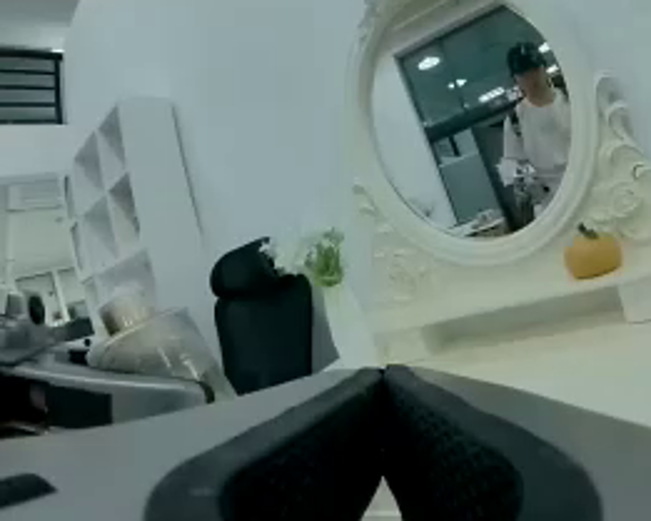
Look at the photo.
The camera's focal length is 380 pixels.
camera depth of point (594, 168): 0.55 metres
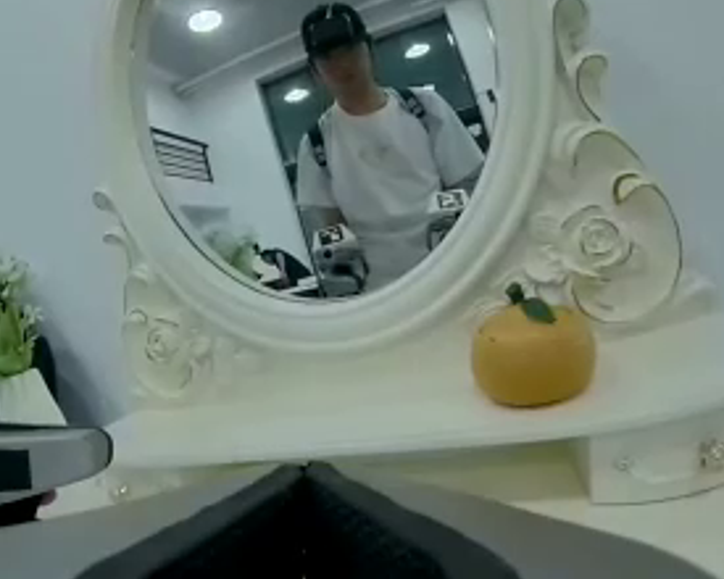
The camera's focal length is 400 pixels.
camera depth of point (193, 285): 0.45 metres
